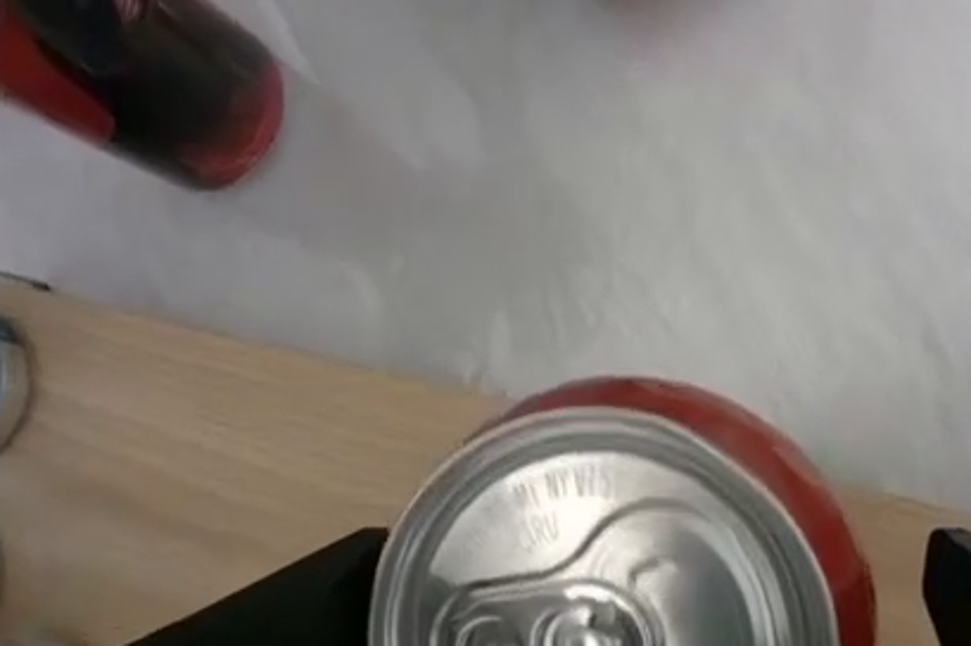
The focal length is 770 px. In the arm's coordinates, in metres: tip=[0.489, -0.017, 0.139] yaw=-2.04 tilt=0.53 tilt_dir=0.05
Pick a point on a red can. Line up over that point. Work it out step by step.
Red can: at (613, 621)
Going straight down, the gripper lands at: (654, 559)
Offset right in the picture ≈ 0.001 m
Offset up in the picture ≈ -0.005 m
Picture right, in the arm's axes = (cos(yaw), sin(yaw)) = (cos(-2.04), sin(-2.04)) = (-0.452, -0.892)
Picture up, in the arm's axes = (-sin(yaw), cos(yaw)) = (0.892, -0.452)
Move = offset right × picture right + offset up × picture up = 0.001 × (-0.452, -0.892) + (-0.005) × (0.892, -0.452) = (-0.005, 0.001) m
New position = tip + move = (0.489, -0.017) + (-0.005, 0.001) = (0.484, -0.016) m
Length of the move = √((-0.005)² + 0.001²) = 0.005 m
Lined up before moving (within 0.02 m)? 0.005 < 0.02, so yes
